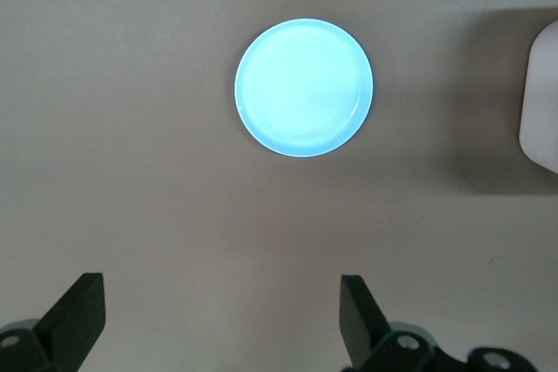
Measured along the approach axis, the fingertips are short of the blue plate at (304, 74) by 397 mm.
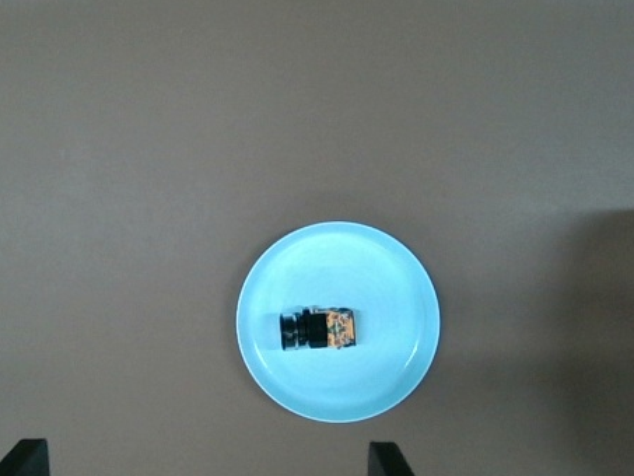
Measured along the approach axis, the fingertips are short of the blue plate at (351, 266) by 349 mm.
